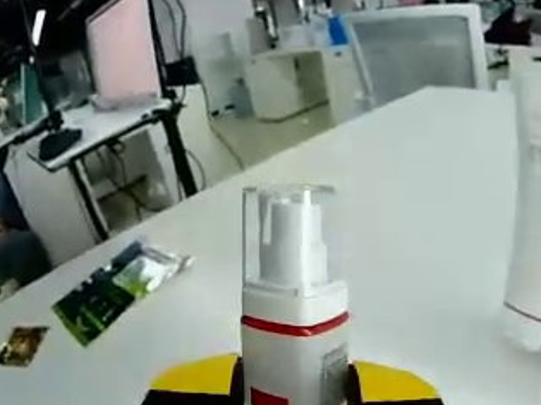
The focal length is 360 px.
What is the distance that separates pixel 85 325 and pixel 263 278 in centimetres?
30.9

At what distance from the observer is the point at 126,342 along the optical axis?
295mm

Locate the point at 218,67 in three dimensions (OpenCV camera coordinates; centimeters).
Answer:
(-65.9, -168.2, 430.4)

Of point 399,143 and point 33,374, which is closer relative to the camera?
point 33,374

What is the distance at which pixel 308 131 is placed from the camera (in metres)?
3.26

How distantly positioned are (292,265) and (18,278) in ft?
5.46

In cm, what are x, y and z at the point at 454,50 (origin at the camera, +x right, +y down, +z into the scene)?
(52.8, -44.2, 89.1)

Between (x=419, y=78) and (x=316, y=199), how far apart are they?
109.1 cm

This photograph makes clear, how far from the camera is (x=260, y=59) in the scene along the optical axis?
139.78 inches

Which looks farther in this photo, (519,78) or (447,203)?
(447,203)

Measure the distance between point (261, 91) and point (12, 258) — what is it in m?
2.99

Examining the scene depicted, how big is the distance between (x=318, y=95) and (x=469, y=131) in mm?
3375

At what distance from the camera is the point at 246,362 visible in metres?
0.10

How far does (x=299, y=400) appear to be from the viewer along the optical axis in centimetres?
9.3

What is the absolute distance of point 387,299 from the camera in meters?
0.28

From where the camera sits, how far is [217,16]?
411.7 cm

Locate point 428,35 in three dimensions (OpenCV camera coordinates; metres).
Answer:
(0.451, -0.486, 0.900)

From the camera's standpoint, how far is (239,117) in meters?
4.37

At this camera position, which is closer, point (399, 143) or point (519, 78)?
point (519, 78)

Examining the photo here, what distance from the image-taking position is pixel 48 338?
0.31 m

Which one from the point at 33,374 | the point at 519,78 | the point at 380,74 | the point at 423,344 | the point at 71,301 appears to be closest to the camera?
the point at 519,78

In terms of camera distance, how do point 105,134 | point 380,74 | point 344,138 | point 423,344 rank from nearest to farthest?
1. point 423,344
2. point 105,134
3. point 344,138
4. point 380,74

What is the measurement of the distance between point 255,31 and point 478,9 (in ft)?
11.09
